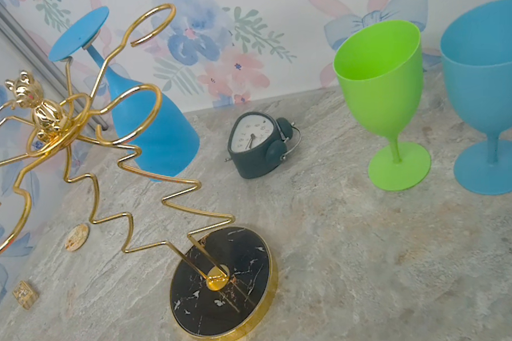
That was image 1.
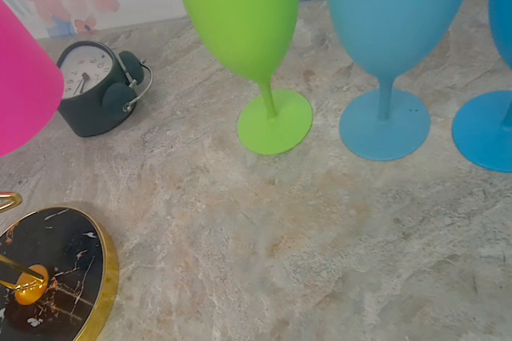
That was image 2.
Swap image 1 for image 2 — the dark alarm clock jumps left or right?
left

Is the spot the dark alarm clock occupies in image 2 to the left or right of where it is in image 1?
left

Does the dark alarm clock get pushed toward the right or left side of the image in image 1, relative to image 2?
right

